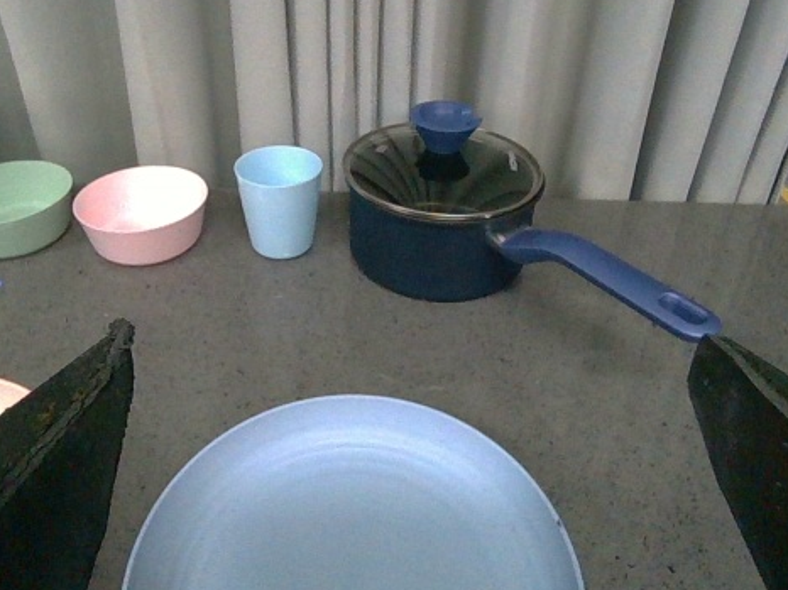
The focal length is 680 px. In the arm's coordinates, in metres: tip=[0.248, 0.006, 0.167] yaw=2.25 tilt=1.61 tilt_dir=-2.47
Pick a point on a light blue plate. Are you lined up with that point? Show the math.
Light blue plate: at (354, 508)
Spot straight below the gripper: below the image
Error right in the image ≈ -0.013 m
Error up in the image ≈ 0.179 m
Image right, in the arm's axes = (cos(yaw), sin(yaw)) = (cos(2.25), sin(2.25)) = (-0.628, 0.778)
Image up, in the arm's axes = (-sin(yaw), cos(yaw)) = (-0.778, -0.628)
Move = error right × image right + error up × image up = -0.013 × (-0.628, 0.778) + 0.179 × (-0.778, -0.628) = (-0.131, -0.123) m
Goal = tip + move = (0.248, 0.006) + (-0.131, -0.123) = (0.117, -0.117) m
Length of the move = √((-0.131)² + (-0.123)²) = 0.180 m
Lined up (within 0.02 m)? 0.180 ≥ 0.02, so no
